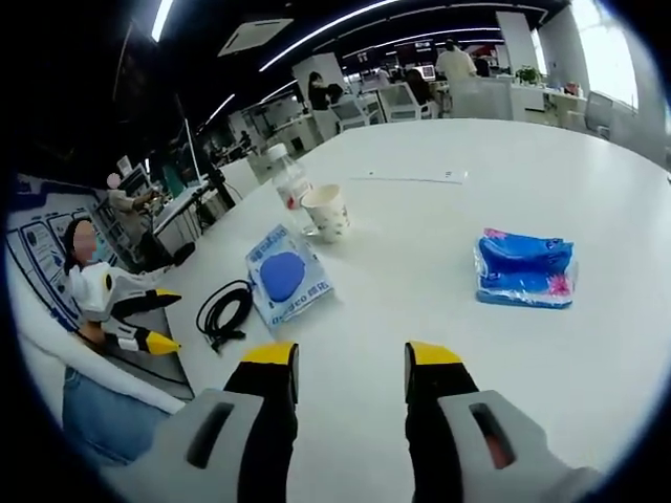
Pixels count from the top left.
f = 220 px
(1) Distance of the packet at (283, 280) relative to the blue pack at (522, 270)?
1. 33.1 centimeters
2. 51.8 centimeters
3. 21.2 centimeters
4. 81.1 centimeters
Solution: 1
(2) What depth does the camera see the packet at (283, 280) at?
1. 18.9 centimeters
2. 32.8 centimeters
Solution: 2
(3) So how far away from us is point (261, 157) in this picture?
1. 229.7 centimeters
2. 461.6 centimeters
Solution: 2
